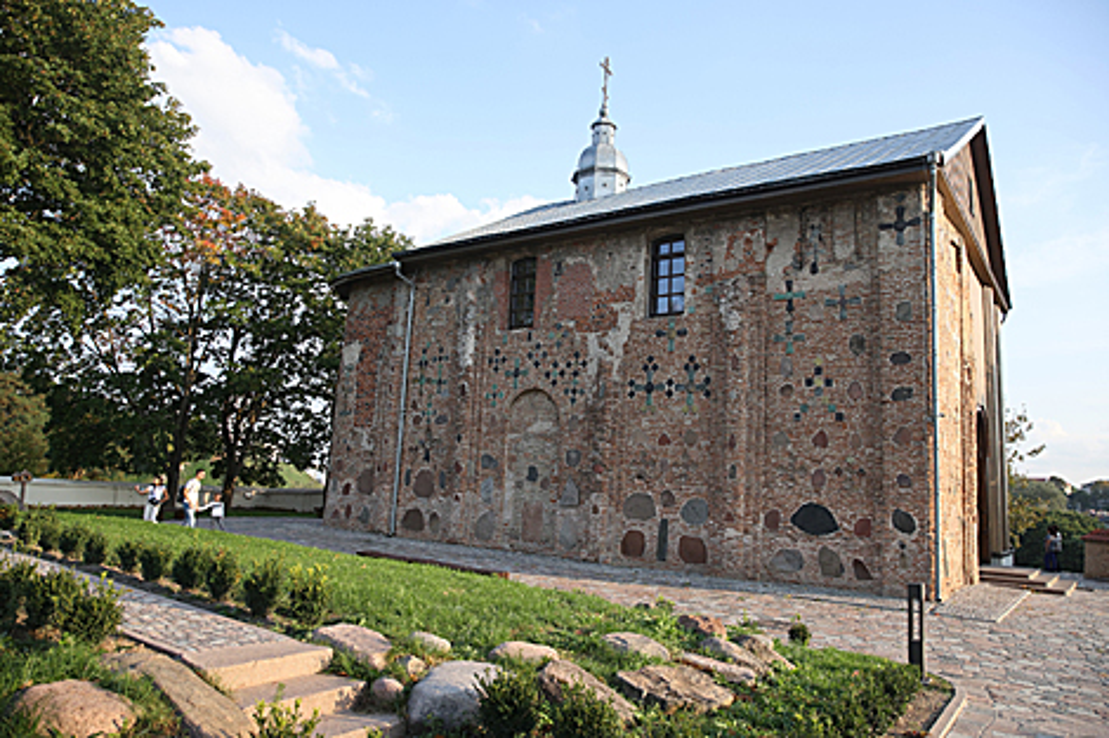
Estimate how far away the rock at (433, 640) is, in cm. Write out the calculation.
Opposite edges: (411, 634), (451, 650)
Real size ≈ 35.6 cm
Size in pixels = √((451 - 411)² + (650 - 634)²) = 43 px
Focal length ≈ 680 px
Distance from the camera = focal length × real size / size in pixels = 680 × 35.6 / 43 = 563.0 cm
